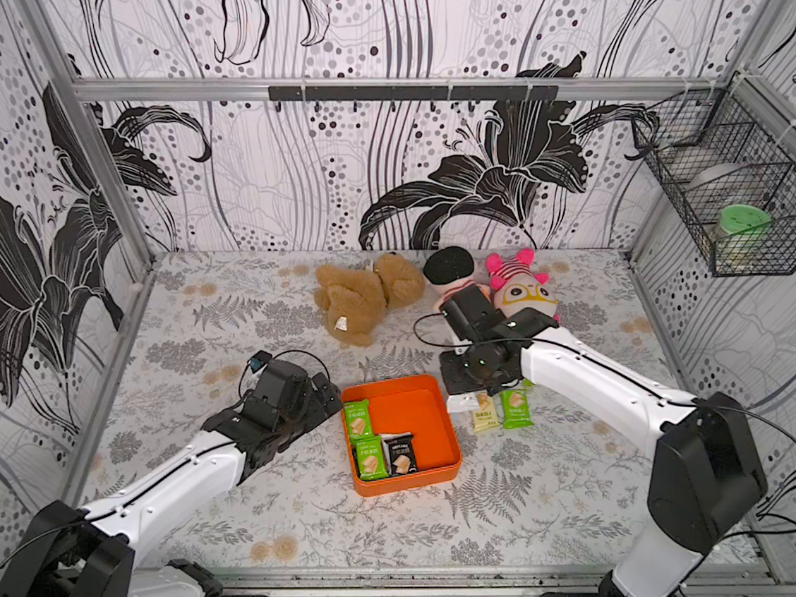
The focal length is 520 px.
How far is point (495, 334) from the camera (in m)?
0.63
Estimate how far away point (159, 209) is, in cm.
116.6
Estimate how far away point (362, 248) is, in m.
1.26
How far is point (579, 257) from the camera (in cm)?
123.6
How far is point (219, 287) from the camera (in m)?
1.18
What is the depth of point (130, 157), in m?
1.06
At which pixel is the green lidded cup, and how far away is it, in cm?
(738, 242), 82.9 cm
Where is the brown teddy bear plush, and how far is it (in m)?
(355, 303), 1.012 m
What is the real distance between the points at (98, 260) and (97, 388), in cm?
26.6
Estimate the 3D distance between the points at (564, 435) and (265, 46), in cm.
87.6
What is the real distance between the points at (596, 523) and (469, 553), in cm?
21.7
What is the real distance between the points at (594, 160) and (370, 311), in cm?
57.3
